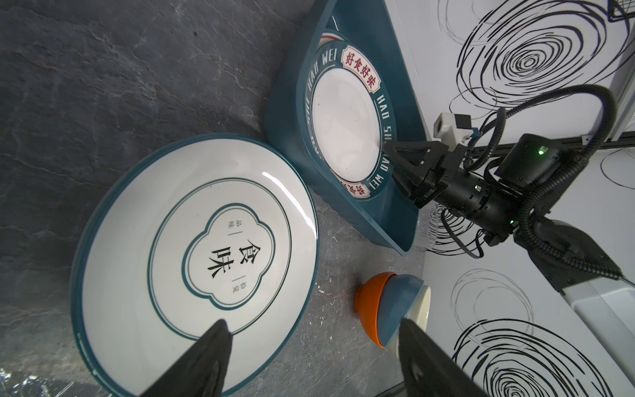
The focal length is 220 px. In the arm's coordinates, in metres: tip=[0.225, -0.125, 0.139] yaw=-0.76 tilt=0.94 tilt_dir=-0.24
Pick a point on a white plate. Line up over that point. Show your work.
White plate: pixel (197, 248)
Where the gripper would land: (195, 267)
Error right in the picture ≈ 0.002 m
Error up in the picture ≈ 0.013 m
Picture right, in the arm's axes = (cos(yaw), sin(yaw)) = (cos(-0.76), sin(-0.76)) = (0.725, -0.689)
Picture up, in the arm's axes = (-sin(yaw), cos(yaw)) = (0.689, 0.725)
Move = error right · picture right + error up · picture up = 0.002 · (0.725, -0.689) + 0.013 · (0.689, 0.725) = (0.010, 0.008) m
Goal = tip + move = (0.225, -0.125) + (0.010, 0.008) = (0.235, -0.117) m
Distance to move = √(0.010² + 0.008²) = 0.013 m
Lined up before moving (within 0.02 m)? 0.013 < 0.02, so yes
